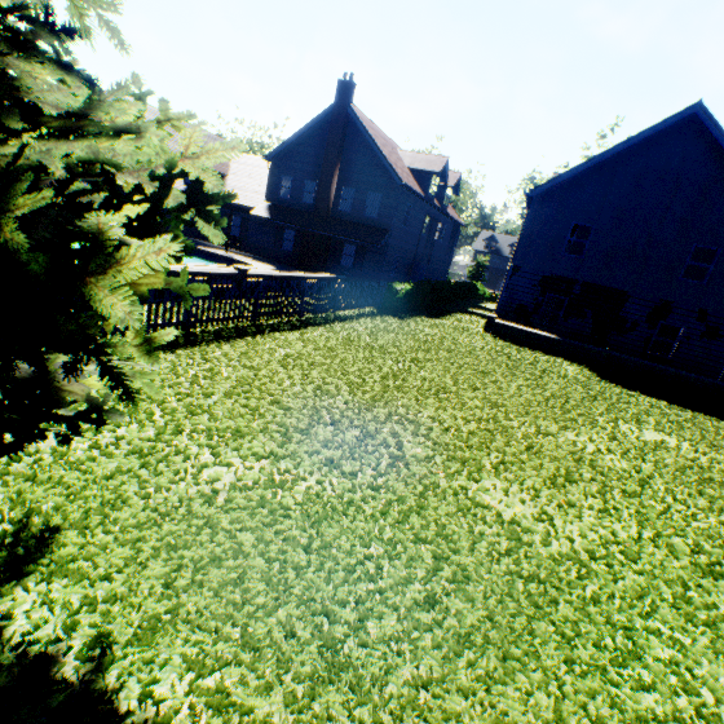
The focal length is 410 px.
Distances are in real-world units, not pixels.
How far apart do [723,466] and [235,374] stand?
10983mm

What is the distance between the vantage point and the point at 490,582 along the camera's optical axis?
13.6ft

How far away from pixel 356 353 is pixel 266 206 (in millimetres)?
23235

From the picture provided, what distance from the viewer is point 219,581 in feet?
11.3

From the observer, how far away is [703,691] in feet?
11.9

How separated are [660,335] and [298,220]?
2239cm

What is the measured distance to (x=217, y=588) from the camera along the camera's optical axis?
336 centimetres

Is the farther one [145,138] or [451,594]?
[451,594]

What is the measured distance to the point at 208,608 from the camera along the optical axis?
3.18m

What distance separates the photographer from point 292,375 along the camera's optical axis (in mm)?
8549

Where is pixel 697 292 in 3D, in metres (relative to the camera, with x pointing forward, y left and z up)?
(18.54, -14.91, 3.08)

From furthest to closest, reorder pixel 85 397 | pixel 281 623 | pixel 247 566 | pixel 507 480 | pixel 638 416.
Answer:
pixel 638 416, pixel 507 480, pixel 247 566, pixel 281 623, pixel 85 397

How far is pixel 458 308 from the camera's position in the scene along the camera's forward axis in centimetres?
2937

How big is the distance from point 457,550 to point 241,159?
38.7 metres

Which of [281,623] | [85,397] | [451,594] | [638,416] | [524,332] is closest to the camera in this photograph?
[85,397]

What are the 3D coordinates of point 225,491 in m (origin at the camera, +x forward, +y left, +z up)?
(4.65, 1.54, -1.47)

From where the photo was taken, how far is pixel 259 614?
10.7ft

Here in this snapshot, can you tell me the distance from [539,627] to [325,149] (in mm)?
29187

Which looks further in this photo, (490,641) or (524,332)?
(524,332)

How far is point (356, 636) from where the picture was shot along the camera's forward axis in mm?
3300

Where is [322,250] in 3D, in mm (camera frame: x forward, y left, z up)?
(28779, 2746, 7786)

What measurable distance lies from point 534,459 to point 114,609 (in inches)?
253

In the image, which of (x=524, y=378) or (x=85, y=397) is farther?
(x=524, y=378)
